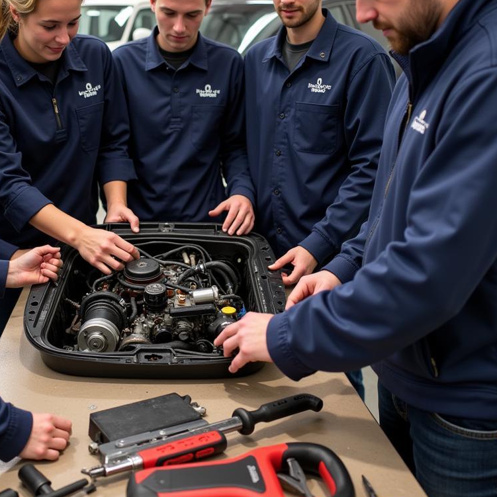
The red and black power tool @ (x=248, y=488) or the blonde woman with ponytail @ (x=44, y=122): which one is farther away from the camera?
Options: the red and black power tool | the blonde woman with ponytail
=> the blonde woman with ponytail
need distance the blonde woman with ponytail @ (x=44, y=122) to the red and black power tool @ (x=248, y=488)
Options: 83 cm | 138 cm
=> 138 cm
